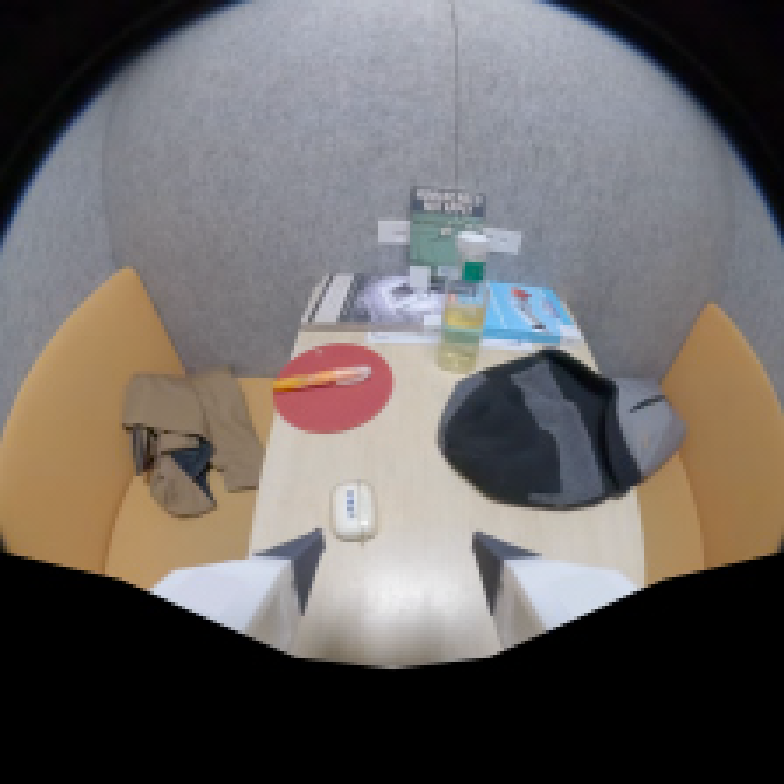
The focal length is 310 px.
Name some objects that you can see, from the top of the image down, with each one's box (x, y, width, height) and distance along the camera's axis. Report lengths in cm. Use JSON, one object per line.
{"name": "green book", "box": [410, 186, 76, 94], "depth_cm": 49.2}
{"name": "clear plastic bottle", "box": [438, 231, 52, 143], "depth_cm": 37.2}
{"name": "gray magazine", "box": [301, 273, 143, 59], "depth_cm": 54.6}
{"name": "blue book", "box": [483, 280, 98, 66], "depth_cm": 52.7}
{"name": "red round mat", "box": [273, 343, 119, 91], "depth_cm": 39.7}
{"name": "black and gray cap", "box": [438, 350, 248, 158], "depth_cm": 34.6}
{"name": "brown cloth", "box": [122, 368, 140, 150], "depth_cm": 58.8}
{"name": "orange pen", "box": [273, 368, 98, 24], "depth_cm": 41.8}

